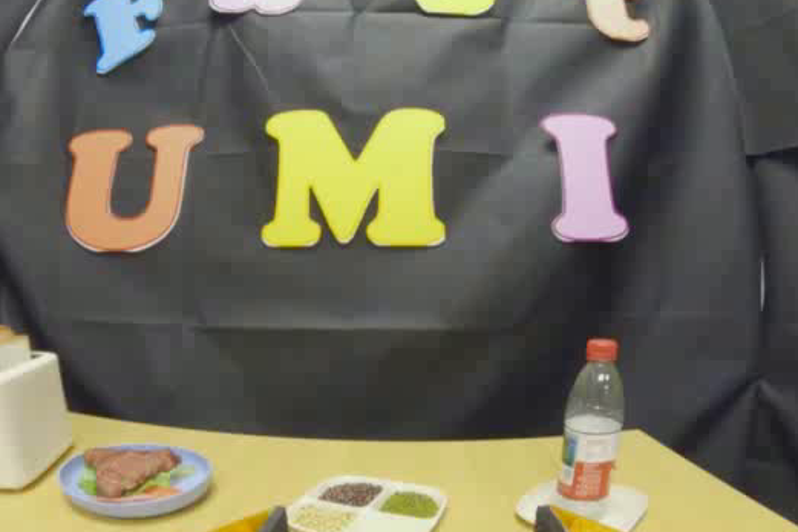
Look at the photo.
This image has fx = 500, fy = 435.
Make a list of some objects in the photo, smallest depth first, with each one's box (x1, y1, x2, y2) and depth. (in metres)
- plastic bottle: [556, 339, 625, 515], 0.469 m
- brown steak: [86, 448, 179, 498], 0.474 m
- white divided plate: [515, 480, 649, 532], 0.479 m
- blue plate: [58, 445, 213, 518], 0.527 m
- colorful foam letter: [64, 124, 204, 253], 0.857 m
- colorful foam letter: [260, 107, 446, 248], 0.926 m
- colorful foam letter: [541, 113, 630, 242], 0.947 m

